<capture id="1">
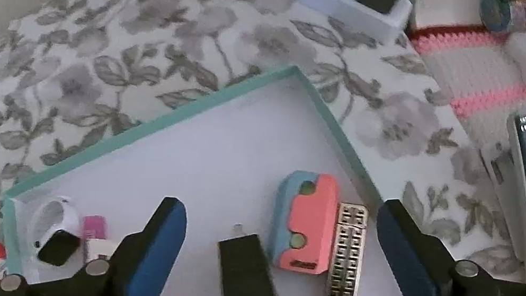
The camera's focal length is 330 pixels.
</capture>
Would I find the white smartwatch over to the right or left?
left
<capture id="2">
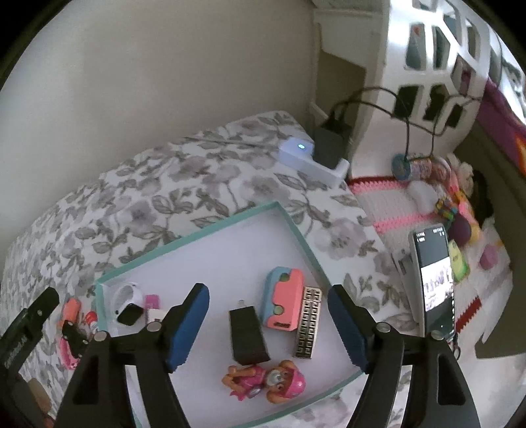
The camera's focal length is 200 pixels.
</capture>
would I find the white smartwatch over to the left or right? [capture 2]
left
